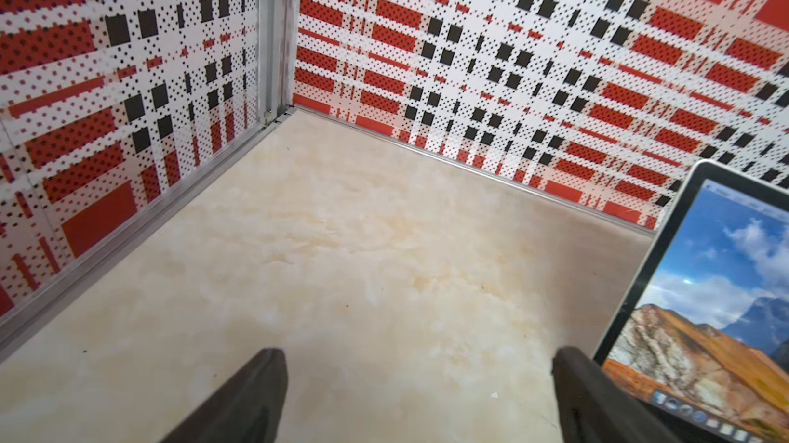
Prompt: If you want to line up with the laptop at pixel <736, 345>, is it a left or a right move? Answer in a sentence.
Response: Relative to the gripper, the laptop at pixel <736, 345> is on the right.

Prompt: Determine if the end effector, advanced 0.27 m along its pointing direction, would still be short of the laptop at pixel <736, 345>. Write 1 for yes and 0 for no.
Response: 0

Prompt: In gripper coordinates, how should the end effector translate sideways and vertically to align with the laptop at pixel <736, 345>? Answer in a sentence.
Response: The sideways and vertical offset from the gripper's axis to the laptop at pixel <736, 345> is 0.250 m right and 0.132 m down.

